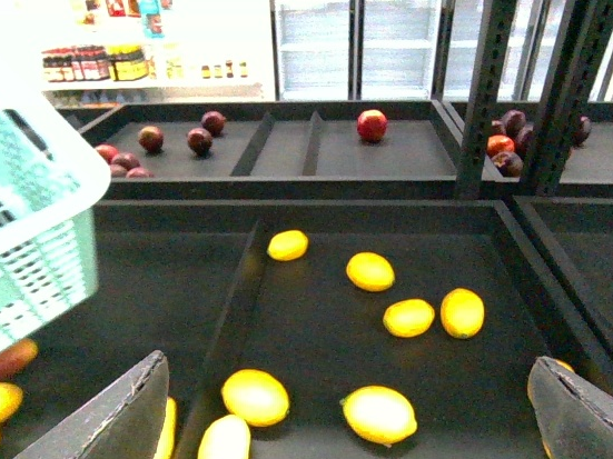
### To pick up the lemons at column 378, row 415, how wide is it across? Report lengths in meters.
Something like 0.080 meters.

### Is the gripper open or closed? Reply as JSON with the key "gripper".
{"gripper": "open"}

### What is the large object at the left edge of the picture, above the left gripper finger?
It is a pale green basket with holes in its sides.

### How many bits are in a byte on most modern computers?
Eight bits

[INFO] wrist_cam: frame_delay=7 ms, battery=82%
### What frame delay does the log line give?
7 ms

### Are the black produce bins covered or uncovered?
Uncovered

